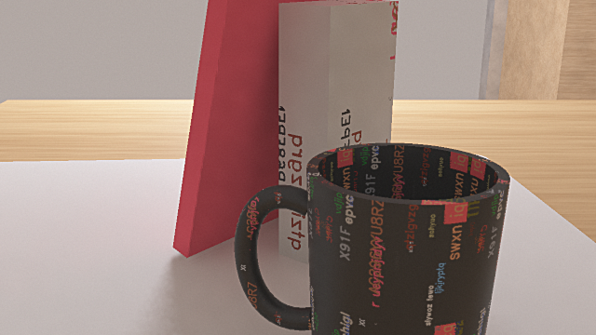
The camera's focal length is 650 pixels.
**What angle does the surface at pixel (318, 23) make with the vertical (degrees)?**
0

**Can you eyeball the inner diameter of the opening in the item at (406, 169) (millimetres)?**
69

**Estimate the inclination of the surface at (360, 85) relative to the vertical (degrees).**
0

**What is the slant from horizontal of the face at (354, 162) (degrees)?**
88

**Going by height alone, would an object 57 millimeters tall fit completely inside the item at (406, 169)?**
yes

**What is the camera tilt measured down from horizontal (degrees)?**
18

